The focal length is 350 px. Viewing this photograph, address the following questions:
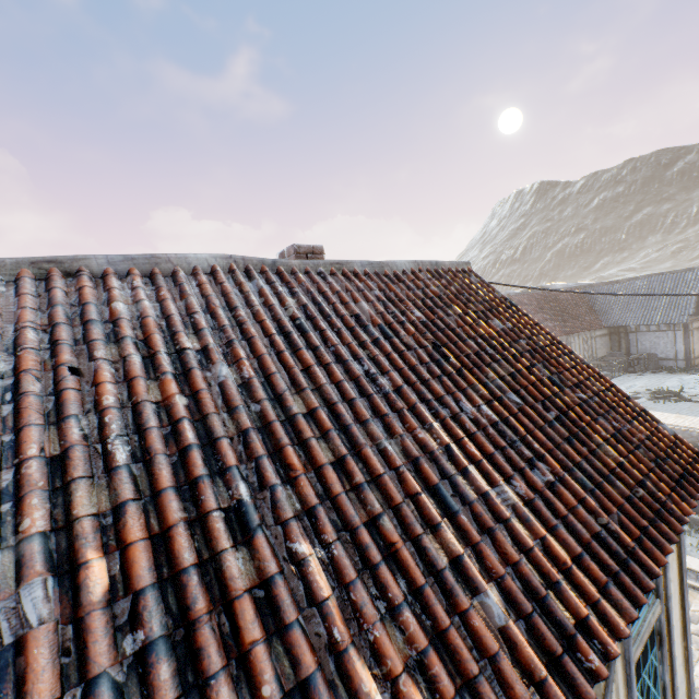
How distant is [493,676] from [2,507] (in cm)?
265

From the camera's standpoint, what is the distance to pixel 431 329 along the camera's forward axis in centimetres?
429

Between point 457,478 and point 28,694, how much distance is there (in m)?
2.46

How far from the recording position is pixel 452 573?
2186mm

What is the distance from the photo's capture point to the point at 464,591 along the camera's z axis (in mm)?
2133

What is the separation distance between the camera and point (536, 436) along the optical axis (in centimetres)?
343

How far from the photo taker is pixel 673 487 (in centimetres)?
354

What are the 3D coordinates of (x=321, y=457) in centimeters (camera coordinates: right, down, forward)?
(-19, 74, 242)

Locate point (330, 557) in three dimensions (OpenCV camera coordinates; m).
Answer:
(-0.11, 1.19, 2.00)

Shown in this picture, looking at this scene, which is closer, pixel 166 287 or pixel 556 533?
pixel 556 533

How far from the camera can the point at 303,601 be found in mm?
1825

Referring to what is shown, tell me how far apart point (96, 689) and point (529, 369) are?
4.51 m

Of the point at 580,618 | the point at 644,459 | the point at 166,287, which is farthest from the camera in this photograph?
the point at 644,459

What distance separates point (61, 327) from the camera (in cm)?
251

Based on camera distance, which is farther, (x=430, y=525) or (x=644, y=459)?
(x=644, y=459)

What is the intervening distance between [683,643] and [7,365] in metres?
6.41

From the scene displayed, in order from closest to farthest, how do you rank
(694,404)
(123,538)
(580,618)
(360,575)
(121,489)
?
(123,538) → (121,489) → (360,575) → (580,618) → (694,404)

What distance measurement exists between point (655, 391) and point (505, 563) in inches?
791

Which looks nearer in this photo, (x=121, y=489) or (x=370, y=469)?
(x=121, y=489)

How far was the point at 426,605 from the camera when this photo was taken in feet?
6.48

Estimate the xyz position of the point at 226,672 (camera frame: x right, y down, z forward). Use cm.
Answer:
(-53, 140, 152)

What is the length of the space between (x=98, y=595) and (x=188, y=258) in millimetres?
2878

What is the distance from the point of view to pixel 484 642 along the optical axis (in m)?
1.93
